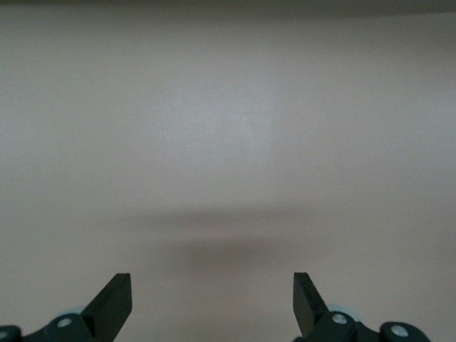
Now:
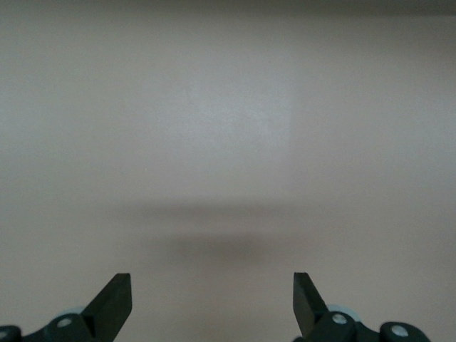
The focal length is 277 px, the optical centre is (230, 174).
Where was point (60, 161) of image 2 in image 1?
[49, 172]
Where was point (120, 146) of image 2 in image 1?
[107, 155]
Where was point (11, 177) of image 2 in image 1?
[1, 190]
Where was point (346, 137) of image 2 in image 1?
[328, 136]
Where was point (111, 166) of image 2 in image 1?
[99, 175]
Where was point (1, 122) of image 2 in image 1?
out of view
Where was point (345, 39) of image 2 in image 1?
[322, 41]
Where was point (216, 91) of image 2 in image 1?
[198, 98]
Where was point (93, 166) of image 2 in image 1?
[81, 176]
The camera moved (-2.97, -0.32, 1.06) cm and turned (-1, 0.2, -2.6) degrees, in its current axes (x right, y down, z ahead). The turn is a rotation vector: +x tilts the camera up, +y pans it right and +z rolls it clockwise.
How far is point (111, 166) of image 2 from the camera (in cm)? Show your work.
Same point in image 1: (99, 175)
Lens distortion: small
With the camera's turn undone = (99, 175) rotated by (1, -0.2, 2.6) degrees = (98, 164)
Parallax in x = 98 - 111 = -13 px
Pixels from centre = 98 - 230 = -132 px
Depth = (focal length × move right - pixels from centre × move ahead) / parallax = (277 × (-2.97) - (-132) × 1.06) / (-13) = (-822.69 - (-139.92)) / (-13) = -682.77 / (-13) = 52.5 cm
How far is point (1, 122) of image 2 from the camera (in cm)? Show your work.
Same point in image 1: out of view, so can't triangulate
Depth by eye ≈ 50.5 cm
